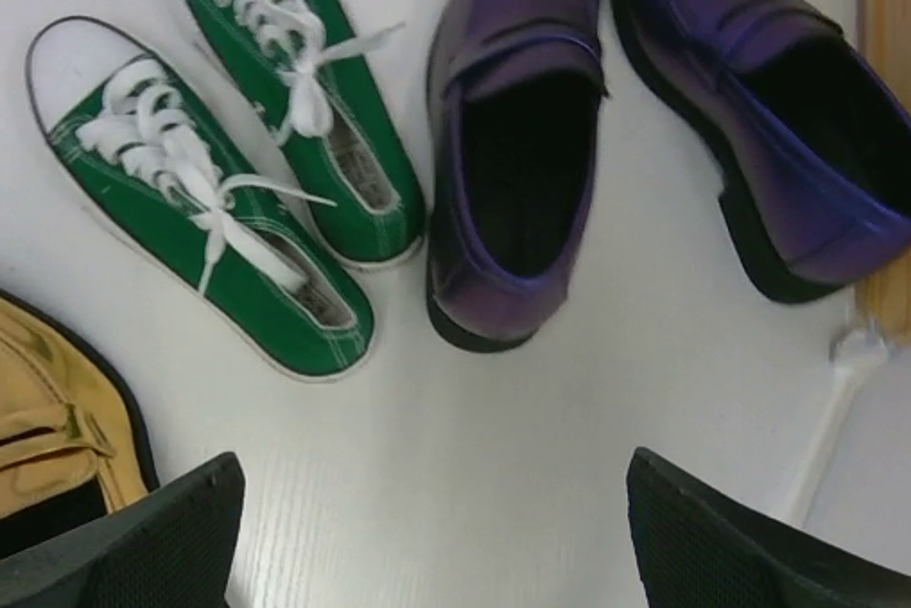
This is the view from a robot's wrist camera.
> In the photo, is the purple shoe at pixel x=517, y=86 further right or further left than the sneaker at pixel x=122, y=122?
right
> Tell me: left or right, which way does the shiny gold shoe at pixel x=22, y=427 have to move in this photo to be in line with the gripper?
right
> would the gripper's fingertips end up beyond the purple shoe at pixel x=517, y=86 after going 500 millimeters forward?
Yes.
